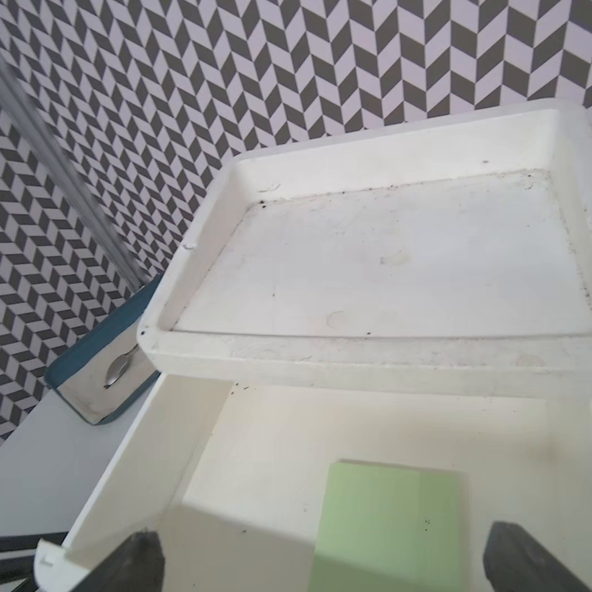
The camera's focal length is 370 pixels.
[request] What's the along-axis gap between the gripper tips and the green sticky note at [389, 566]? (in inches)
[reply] 2.4 in.
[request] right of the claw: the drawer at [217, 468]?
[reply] No.
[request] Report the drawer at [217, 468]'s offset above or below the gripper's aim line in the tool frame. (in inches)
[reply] Down: 4.8 in.
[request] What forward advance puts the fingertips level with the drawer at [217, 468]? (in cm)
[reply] 13.7 cm.
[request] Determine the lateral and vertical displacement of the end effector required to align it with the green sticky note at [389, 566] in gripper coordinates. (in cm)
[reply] Right: 4.6 cm, down: 10.7 cm.
